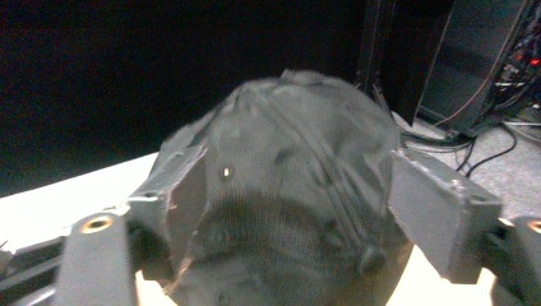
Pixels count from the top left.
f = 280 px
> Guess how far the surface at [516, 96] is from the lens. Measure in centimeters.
The camera is 145.0 cm from the surface at [516, 96].
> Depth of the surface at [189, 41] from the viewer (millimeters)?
965 mm or so.
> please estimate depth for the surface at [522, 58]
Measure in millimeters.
That's 1401 mm.
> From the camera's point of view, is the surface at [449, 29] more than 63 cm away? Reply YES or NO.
YES
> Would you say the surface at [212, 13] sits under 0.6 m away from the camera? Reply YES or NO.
NO
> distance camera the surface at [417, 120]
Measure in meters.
Looks like 1.568 m.
